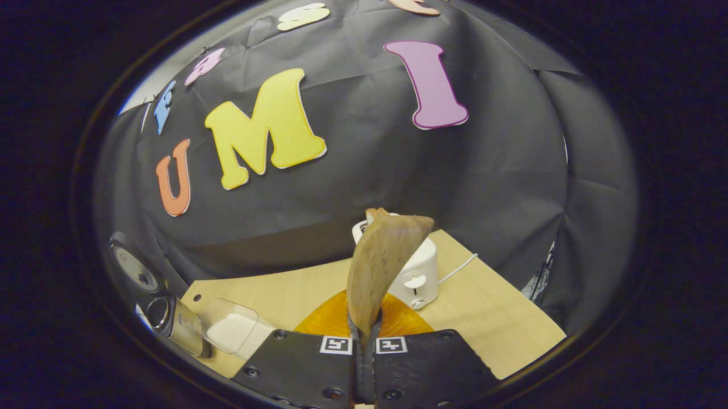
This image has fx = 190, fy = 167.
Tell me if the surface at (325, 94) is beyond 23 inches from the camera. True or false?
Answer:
false
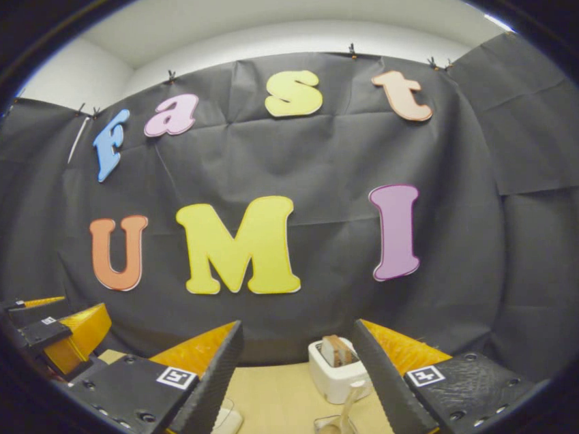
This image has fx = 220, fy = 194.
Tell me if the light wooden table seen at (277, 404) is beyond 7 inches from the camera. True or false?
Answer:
true
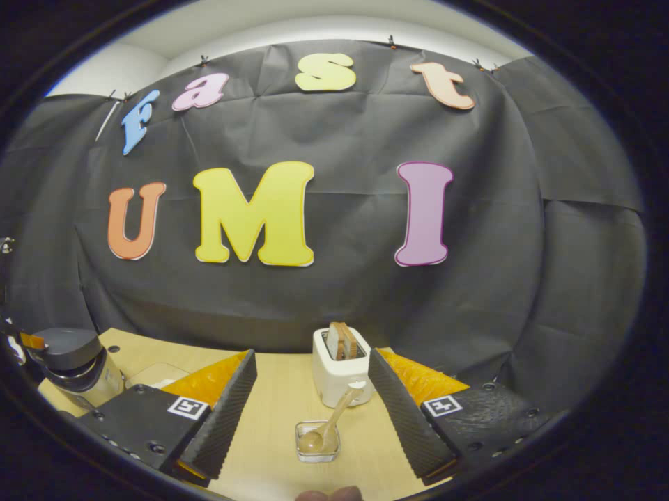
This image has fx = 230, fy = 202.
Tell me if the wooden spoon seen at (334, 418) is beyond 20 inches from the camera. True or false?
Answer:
false
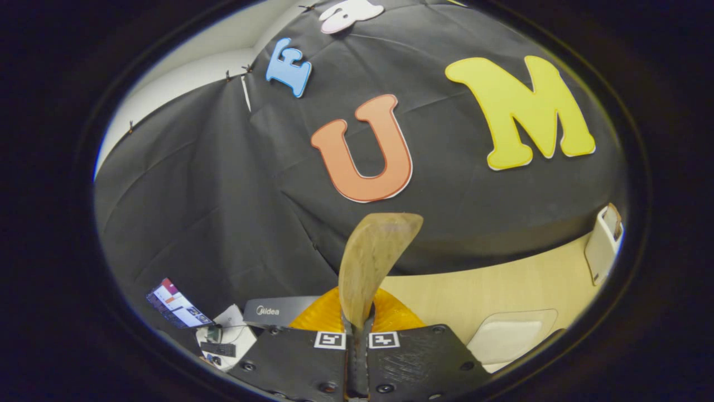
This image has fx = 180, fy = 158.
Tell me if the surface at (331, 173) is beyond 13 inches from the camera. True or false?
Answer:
true
